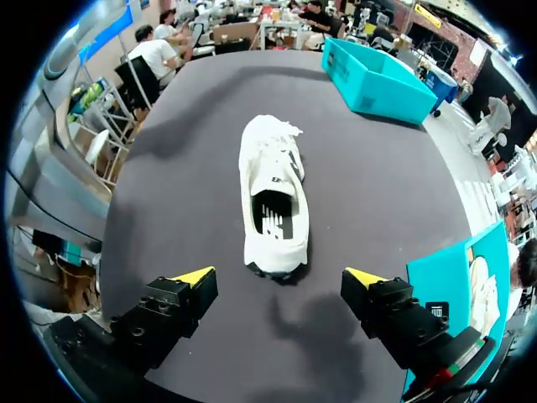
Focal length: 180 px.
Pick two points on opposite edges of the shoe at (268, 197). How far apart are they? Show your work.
Real span ≈ 7.7 cm
Endpoints: (241, 199), (304, 195)
Span in pixels = √((304 − 241)² + (199 − 195)²) = 63 px
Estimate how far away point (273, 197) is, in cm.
25.6
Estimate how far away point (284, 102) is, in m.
0.418
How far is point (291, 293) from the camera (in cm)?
24.1
